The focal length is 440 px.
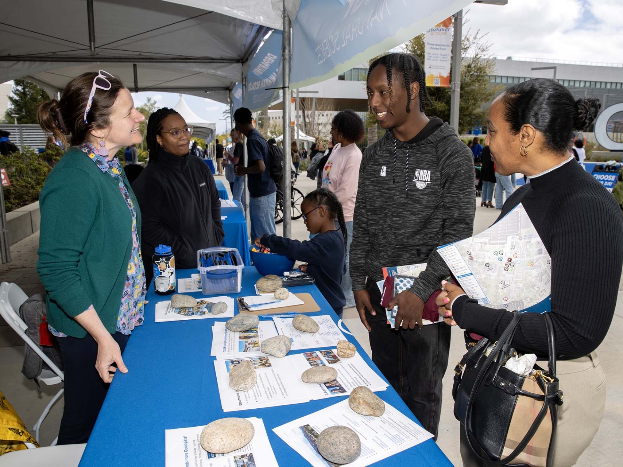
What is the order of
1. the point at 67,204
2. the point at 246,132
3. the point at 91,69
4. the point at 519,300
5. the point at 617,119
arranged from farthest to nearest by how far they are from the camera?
the point at 617,119, the point at 91,69, the point at 246,132, the point at 67,204, the point at 519,300

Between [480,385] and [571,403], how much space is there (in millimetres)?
256

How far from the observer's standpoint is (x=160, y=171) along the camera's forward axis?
279cm

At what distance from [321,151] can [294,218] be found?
5.74 feet

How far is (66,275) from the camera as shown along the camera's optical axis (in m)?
1.43

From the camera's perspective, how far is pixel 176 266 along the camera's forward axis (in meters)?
2.87

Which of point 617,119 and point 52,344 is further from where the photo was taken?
point 617,119

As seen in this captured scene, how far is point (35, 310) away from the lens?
2.11m

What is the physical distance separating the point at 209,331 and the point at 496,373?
114 centimetres

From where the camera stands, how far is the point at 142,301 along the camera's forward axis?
74.0 inches

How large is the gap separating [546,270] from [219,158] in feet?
76.9

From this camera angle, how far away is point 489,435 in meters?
1.06

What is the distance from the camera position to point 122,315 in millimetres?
1726

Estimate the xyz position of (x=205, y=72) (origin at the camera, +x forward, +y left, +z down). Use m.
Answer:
(6.21, 1.48, -2.25)

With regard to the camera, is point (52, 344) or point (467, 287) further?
point (52, 344)

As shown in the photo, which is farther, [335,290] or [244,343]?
[335,290]

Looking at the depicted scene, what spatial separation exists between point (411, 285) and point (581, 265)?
2.17 ft

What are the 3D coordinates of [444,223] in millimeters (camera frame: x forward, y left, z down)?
(1724, -519, -40)

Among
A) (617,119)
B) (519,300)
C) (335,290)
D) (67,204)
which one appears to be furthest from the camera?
(617,119)

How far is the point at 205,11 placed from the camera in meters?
4.28

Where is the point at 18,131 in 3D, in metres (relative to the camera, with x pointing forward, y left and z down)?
(20.67, 13.66, -4.75)

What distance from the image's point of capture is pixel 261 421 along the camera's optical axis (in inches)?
46.4

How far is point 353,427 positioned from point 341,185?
322cm
